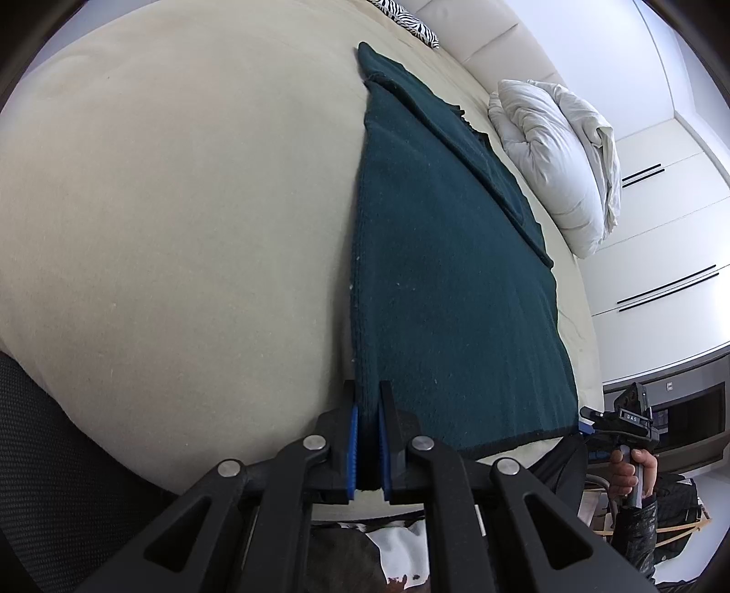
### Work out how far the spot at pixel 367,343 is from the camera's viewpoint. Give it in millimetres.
Approx. 118 millimetres

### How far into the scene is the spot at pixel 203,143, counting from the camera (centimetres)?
Approx. 9.3 centimetres

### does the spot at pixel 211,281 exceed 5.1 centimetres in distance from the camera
Yes

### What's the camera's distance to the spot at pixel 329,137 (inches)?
Approx. 5.8 inches

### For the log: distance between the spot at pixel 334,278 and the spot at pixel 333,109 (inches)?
Approx. 5.3 inches

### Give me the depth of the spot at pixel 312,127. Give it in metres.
Approx. 0.140 metres

